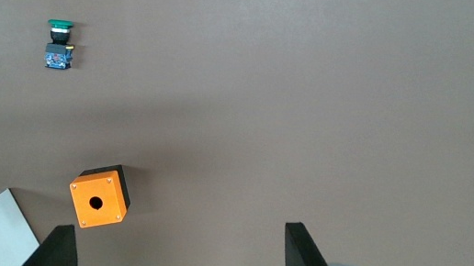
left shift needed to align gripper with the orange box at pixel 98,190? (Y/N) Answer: Y
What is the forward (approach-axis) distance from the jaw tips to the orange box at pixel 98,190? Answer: Approximately 39.5 centimetres
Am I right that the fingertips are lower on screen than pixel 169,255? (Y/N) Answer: N
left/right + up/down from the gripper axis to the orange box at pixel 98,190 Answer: 15.5 centimetres to the left and 13.3 centimetres down
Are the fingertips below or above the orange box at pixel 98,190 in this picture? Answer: Below
